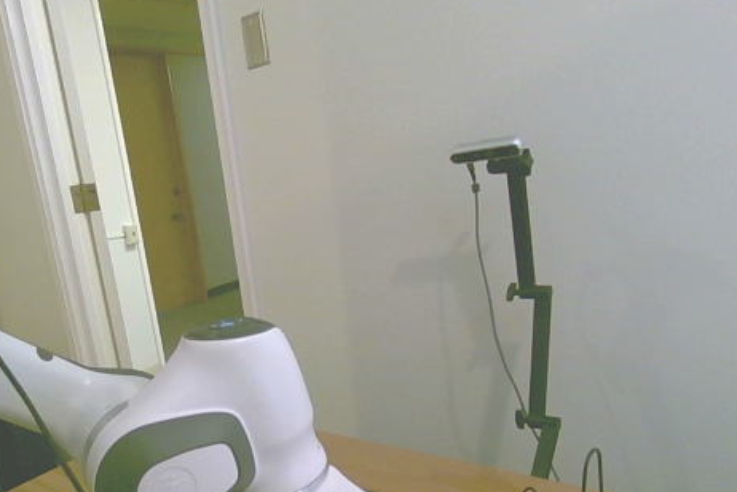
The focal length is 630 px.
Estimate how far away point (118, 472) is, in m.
0.41
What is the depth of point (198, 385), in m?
0.44
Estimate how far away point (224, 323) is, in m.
0.48
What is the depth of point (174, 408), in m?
0.43
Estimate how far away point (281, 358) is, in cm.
45.8
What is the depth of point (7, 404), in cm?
47.8
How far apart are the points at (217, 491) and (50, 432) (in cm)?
16.5
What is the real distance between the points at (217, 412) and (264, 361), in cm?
4.9
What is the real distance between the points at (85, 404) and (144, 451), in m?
0.12
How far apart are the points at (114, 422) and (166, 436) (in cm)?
4.7
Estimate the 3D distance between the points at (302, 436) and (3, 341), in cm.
23.5
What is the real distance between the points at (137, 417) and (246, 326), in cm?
10.0
